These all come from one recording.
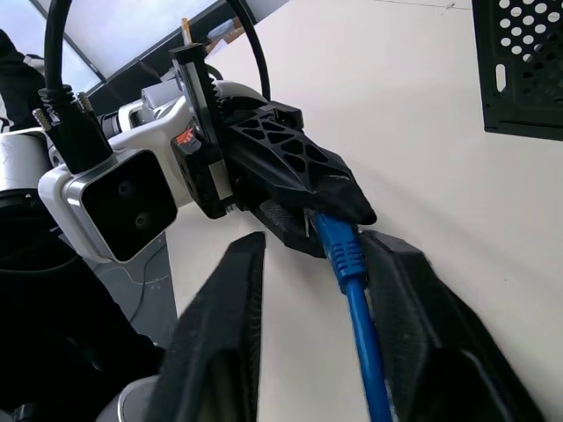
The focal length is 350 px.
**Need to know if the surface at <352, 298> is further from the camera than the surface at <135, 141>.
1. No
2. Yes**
1. No

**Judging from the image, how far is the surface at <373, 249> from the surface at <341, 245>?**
0.7 inches

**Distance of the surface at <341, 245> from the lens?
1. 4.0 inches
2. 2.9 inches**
1. 4.0 inches

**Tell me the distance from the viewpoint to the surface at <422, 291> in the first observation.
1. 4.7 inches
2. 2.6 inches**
2. 2.6 inches

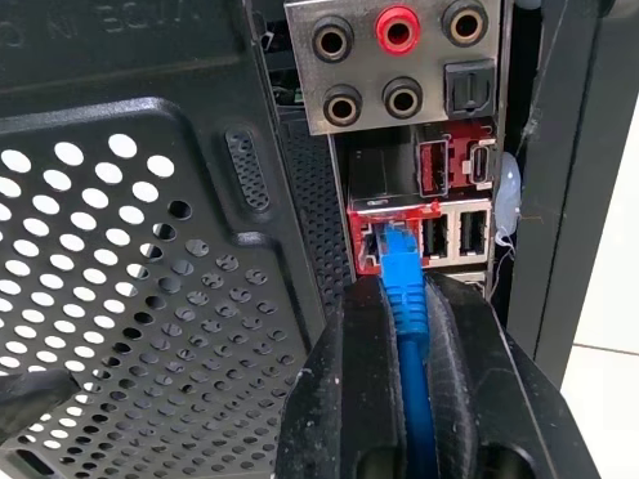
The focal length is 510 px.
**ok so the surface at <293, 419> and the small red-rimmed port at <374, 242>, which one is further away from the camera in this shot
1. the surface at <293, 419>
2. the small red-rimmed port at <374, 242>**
2. the small red-rimmed port at <374, 242>

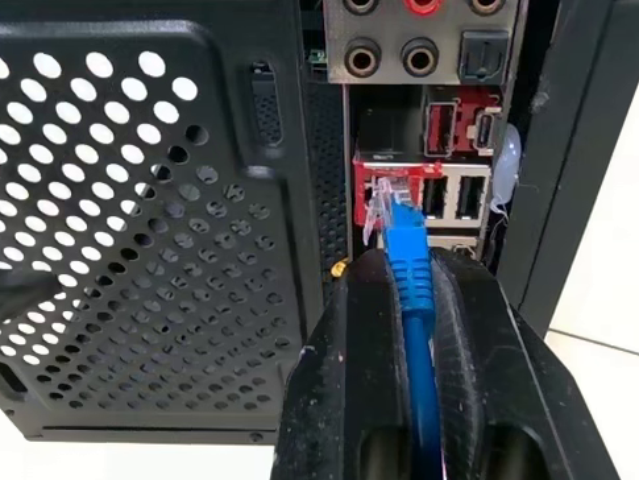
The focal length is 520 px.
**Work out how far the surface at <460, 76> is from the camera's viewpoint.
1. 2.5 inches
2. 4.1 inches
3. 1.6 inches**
2. 4.1 inches

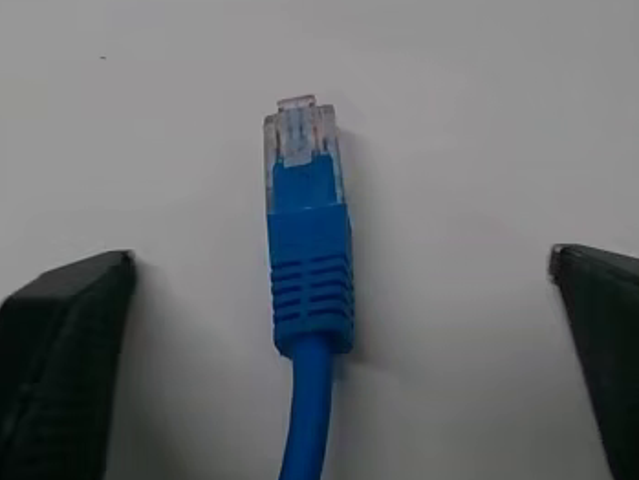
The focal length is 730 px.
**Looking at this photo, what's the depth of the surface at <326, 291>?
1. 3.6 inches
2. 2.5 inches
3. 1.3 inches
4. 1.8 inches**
1. 3.6 inches

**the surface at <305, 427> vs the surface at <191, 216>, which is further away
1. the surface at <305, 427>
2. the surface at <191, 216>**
2. the surface at <191, 216>

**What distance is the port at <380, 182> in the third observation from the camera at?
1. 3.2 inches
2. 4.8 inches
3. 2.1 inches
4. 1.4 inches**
2. 4.8 inches

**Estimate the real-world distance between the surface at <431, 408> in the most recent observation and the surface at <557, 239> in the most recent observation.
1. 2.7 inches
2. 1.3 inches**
2. 1.3 inches

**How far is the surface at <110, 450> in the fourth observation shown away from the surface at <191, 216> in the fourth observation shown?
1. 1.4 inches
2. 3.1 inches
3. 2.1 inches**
1. 1.4 inches

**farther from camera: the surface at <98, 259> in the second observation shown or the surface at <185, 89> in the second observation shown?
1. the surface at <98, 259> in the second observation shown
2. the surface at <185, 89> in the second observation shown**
1. the surface at <98, 259> in the second observation shown

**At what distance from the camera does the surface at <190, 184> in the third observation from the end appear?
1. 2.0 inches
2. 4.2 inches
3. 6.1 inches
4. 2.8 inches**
2. 4.2 inches

